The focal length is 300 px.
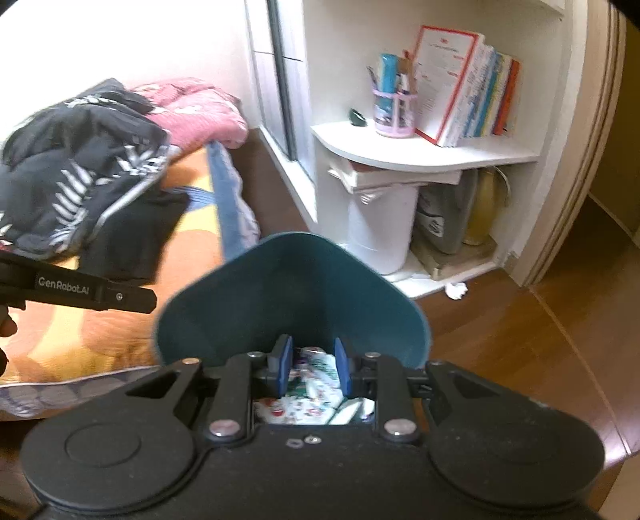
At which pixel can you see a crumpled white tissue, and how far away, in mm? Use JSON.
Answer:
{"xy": [456, 290], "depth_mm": 827}

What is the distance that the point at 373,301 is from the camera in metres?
0.34

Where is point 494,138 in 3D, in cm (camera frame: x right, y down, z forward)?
(45.7, -34.4, 61.2)

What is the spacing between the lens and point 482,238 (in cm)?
82.3

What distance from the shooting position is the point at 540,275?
0.79m

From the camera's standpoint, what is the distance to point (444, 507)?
3.3 centimetres

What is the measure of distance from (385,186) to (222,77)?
1.30 meters

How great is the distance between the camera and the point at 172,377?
0.08 meters

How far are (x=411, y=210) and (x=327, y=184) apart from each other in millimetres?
233

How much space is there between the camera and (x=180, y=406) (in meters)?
0.06

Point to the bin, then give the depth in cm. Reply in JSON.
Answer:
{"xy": [288, 288], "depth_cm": 39.9}

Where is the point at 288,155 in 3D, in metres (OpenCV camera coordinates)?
(-0.124, -0.496, 1.195)

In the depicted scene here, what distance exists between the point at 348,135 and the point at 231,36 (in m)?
1.21

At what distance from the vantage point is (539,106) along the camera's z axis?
1.640ft

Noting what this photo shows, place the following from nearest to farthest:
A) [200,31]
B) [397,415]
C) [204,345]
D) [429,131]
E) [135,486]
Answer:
[135,486], [397,415], [204,345], [429,131], [200,31]

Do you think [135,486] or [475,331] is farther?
[475,331]

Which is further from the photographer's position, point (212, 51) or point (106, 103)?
point (212, 51)

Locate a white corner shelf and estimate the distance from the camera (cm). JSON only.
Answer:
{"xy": [420, 154], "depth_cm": 54.3}

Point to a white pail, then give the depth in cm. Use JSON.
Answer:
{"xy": [380, 228], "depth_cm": 75.3}

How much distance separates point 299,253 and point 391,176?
13.68 inches

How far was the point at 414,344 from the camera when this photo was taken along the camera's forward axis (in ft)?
0.92
